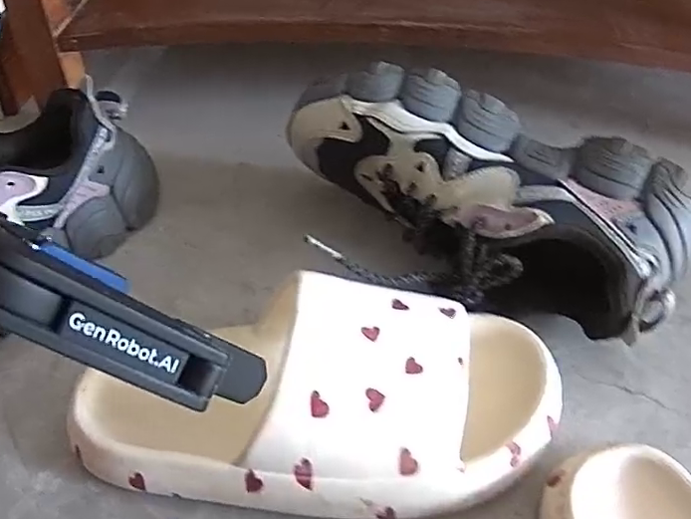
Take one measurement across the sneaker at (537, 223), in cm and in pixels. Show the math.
Real size ≈ 24.7 cm
Edges: (287, 132), (680, 276)
Size in pixels = √((680 − 287)² + (276 − 132)²) = 419 px
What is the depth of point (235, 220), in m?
0.49
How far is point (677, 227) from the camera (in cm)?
39.7
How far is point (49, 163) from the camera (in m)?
0.43
